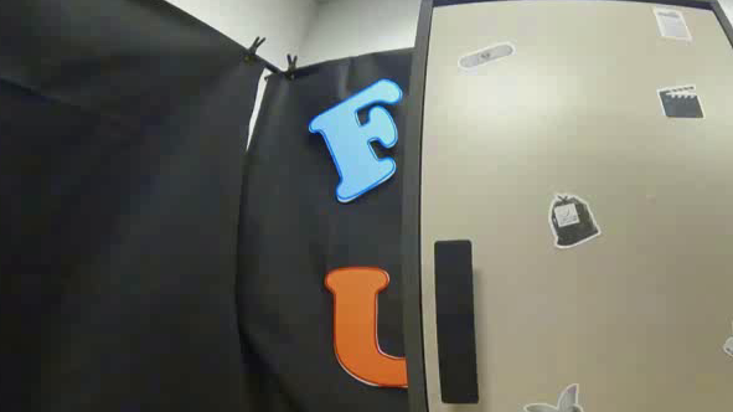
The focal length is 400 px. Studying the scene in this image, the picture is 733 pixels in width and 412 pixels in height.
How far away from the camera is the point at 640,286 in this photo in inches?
9.64

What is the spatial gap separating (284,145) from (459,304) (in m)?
0.871

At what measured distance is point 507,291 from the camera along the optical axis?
0.284 metres

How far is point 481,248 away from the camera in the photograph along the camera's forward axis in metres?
0.302

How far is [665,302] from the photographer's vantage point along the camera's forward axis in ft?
0.762

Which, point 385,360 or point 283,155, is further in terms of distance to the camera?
point 283,155

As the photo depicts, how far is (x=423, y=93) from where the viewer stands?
37.4cm

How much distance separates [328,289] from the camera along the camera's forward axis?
2.803ft

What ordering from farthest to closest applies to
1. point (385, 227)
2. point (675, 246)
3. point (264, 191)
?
point (264, 191)
point (385, 227)
point (675, 246)

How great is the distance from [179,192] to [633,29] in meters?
0.903

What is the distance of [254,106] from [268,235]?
42.3 centimetres

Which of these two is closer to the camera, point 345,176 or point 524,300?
point 524,300

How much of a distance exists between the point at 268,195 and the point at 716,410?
994 millimetres

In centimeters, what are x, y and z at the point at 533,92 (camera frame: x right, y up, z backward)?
(14.7, 12.5, -33.4)

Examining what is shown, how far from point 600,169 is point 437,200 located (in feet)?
0.468

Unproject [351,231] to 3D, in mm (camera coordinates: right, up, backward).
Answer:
(-34, -63, -893)

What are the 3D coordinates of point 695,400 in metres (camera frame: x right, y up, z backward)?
(0.243, -0.174, -0.193)

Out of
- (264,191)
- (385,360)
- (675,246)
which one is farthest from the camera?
(264,191)

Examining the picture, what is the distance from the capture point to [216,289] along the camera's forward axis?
0.858 m

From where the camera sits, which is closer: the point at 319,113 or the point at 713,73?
the point at 713,73

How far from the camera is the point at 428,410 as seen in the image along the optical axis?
27.8cm

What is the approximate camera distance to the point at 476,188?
32.1 centimetres

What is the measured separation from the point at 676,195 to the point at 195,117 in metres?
0.986
